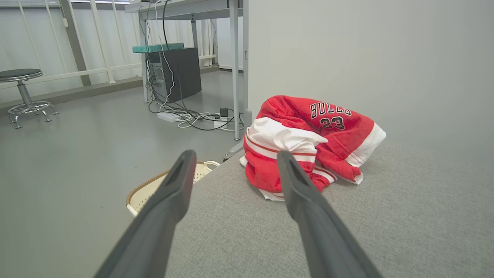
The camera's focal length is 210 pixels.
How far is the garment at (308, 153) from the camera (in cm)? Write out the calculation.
Real size ~ 18.6 cm
Endpoints: (245, 136), (358, 167)
Size in the image = sqrt((358 - 245)**2 + (167 - 136)**2) = 117 px
Depth = focal length * real size / size in the image = 210 * 18.6 / 117 = 33.4 cm
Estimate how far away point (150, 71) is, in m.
1.849
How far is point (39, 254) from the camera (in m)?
0.682
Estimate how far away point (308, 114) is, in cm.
34.7
